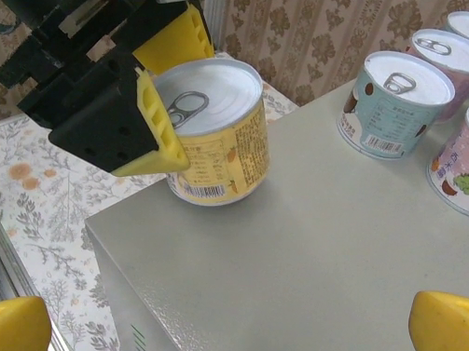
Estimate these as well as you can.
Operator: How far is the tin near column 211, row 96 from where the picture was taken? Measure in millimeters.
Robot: about 216 mm
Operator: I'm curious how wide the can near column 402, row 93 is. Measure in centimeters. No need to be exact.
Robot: about 7 cm
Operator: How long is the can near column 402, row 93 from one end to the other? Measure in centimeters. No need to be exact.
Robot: about 10 cm
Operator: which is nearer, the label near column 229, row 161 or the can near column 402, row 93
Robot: the label
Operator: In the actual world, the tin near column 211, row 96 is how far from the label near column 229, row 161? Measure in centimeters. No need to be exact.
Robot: about 4 cm
